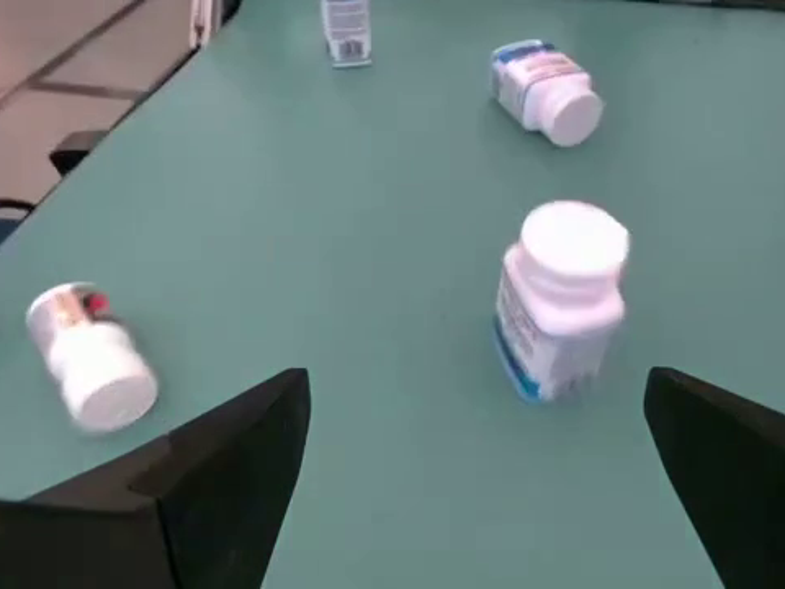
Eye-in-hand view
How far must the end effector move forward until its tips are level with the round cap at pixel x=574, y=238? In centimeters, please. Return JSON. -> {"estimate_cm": 9.1}
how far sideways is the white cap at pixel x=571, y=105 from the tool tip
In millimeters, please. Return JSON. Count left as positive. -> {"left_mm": -82}
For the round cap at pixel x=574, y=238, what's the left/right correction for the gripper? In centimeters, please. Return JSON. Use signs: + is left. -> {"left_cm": -4.3}
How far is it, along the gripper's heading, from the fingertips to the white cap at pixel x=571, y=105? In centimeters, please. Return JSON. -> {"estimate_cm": 26.3}
